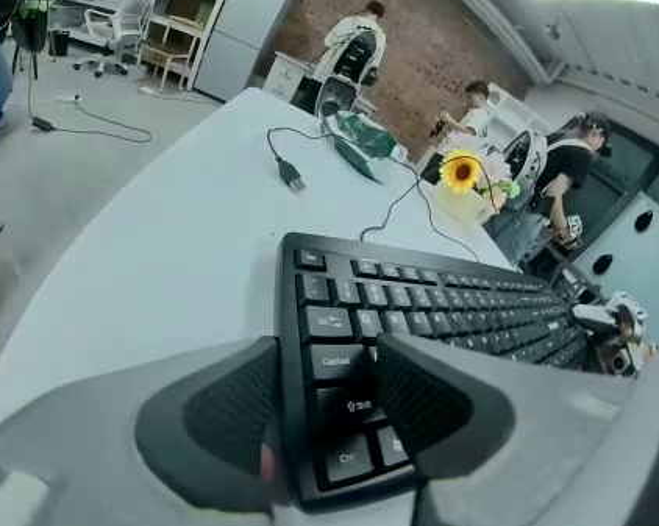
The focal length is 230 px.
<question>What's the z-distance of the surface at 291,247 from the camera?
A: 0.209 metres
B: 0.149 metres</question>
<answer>B</answer>
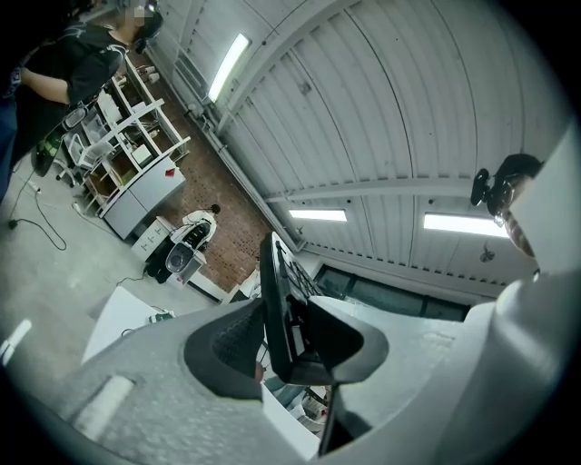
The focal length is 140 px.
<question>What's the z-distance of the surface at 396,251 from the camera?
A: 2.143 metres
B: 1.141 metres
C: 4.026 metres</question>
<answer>A</answer>
